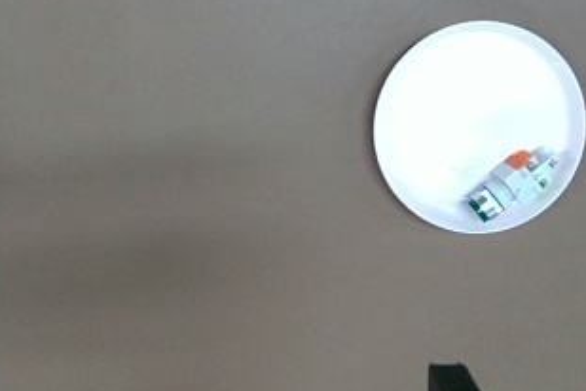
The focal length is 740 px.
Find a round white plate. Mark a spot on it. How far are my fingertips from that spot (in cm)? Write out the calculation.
Where the fingertips would meet: pixel (212, 380), depth ≈ 16.4 cm
Round white plate: pixel (480, 92), depth ≈ 64.1 cm
Ahead = object depth − fingertip depth = 64.1 − 16.4 = 47.7 cm
Right of the fingertips ≈ 20.3 cm
Down from the fingertips ≈ -7.8 cm
Straight-line distance = √(ahead² + right² + down²) = √(47.7² + 20.3² + (-7.8)²) = 52.4 cm
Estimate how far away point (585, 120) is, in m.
0.635
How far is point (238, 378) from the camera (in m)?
0.673
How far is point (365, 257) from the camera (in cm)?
66.2
